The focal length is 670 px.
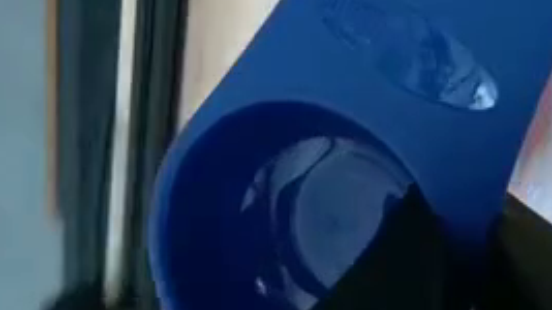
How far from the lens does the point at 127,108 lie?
1.321 ft

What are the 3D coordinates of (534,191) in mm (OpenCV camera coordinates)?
(125, 18, 312)

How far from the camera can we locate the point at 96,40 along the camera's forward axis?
0.414m

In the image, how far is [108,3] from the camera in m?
0.400

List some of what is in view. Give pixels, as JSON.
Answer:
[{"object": "dark blue measuring cup", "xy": [348, 174]}]

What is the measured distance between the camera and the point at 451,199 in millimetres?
92

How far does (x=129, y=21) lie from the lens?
390 millimetres

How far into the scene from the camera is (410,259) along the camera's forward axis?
0.076m

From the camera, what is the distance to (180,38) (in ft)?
1.296

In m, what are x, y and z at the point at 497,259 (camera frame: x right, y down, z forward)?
(0.027, 0.013, 0.079)

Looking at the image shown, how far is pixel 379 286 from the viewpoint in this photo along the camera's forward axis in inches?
2.78
